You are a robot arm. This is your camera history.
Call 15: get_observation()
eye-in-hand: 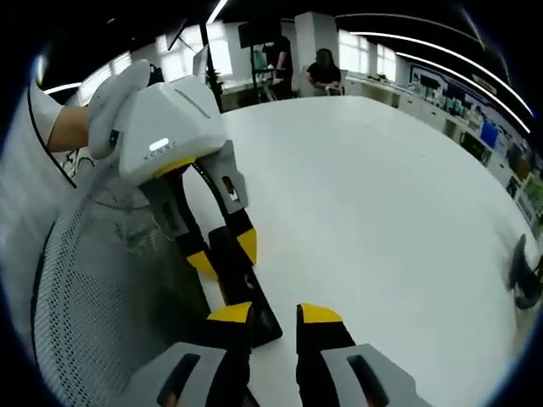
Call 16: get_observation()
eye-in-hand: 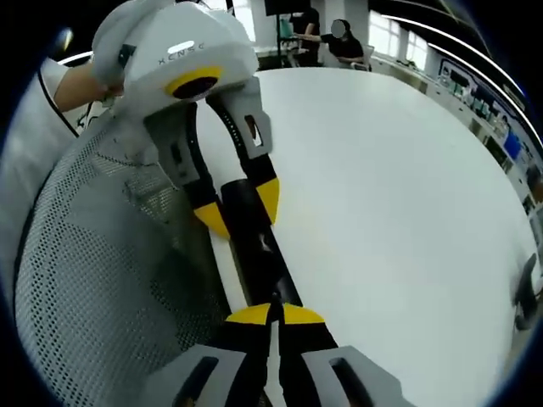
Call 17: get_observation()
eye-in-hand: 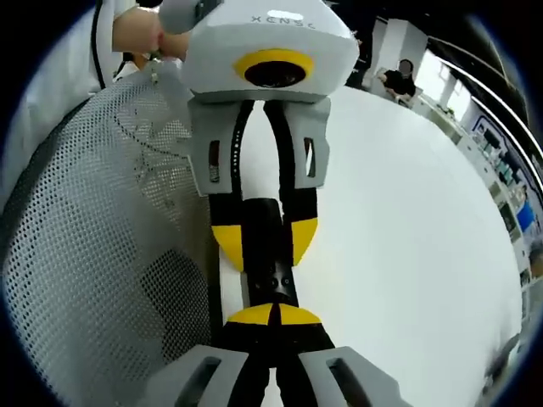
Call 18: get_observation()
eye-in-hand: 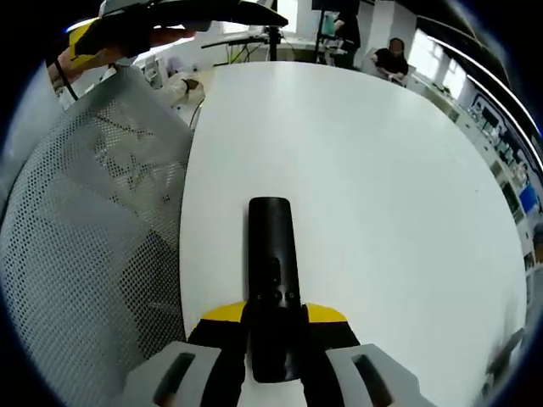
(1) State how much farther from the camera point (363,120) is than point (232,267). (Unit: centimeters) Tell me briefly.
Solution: 13.0cm.
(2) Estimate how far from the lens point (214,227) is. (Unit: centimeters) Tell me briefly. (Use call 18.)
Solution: Somewhere near 15.9cm.
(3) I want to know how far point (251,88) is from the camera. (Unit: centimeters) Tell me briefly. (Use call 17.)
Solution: Roughly 7.8cm.
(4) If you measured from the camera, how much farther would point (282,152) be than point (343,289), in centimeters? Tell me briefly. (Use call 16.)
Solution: That's about 10.0cm.
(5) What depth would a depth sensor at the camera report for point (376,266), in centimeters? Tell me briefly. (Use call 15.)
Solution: Around 18.6cm.
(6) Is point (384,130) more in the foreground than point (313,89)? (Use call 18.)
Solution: yep
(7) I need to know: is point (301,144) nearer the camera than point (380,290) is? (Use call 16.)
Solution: nope
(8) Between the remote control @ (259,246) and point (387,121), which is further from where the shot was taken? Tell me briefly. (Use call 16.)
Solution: Point (387,121), I'd say.
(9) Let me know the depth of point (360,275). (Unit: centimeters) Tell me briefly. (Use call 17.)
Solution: The camera is 15.7cm from point (360,275).
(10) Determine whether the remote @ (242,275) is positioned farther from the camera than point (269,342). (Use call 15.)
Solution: yep
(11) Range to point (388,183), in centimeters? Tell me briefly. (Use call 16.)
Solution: 20.3cm or so.
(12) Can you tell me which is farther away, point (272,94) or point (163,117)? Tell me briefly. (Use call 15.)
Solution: Point (272,94) is the more distant one.
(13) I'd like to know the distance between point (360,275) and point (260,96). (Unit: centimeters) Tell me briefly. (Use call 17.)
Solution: It comes to 17.5cm.
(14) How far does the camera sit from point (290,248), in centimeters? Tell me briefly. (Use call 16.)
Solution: That's 16.7cm.
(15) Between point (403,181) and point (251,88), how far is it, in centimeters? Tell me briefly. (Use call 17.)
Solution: I'd say 29.6cm.
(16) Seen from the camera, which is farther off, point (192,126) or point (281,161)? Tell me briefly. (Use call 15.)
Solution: Point (281,161) is the farther one.
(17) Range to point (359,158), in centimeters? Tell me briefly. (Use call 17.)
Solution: That's 26.4cm.
